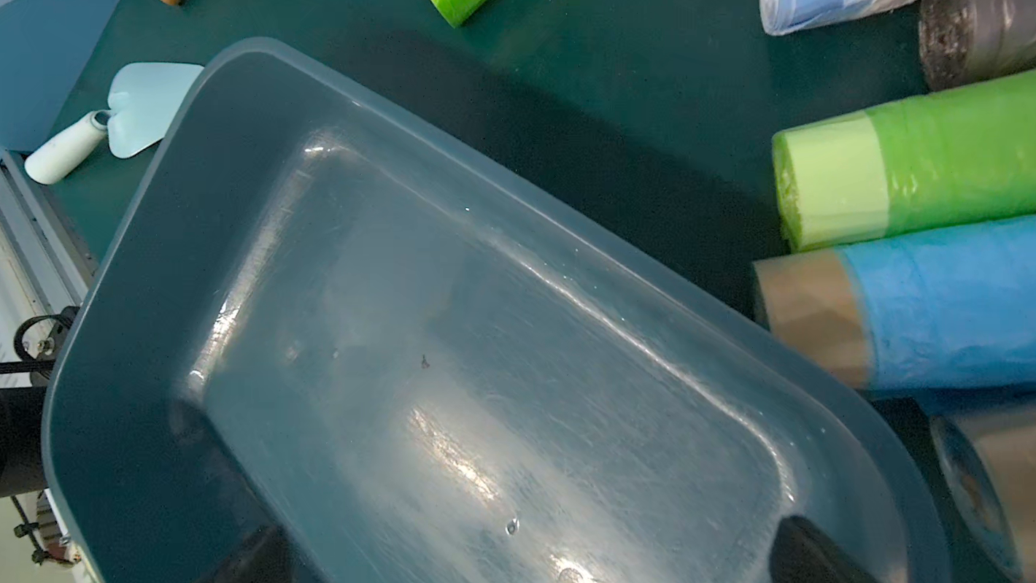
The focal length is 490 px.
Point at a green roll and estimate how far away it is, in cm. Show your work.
Pixel: (857, 168)
Opposite edges: (987, 81), (1013, 216)
Span in the image = √((1013 − 987)² + (216 − 81)²) = 137 px
Actual span ≈ 4.1 cm
Depth = focal length × actual span / span in the image = 490 × 4.1 / 137 = 14.7 cm
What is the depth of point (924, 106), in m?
0.162
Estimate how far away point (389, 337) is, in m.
0.269
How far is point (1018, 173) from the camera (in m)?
0.149
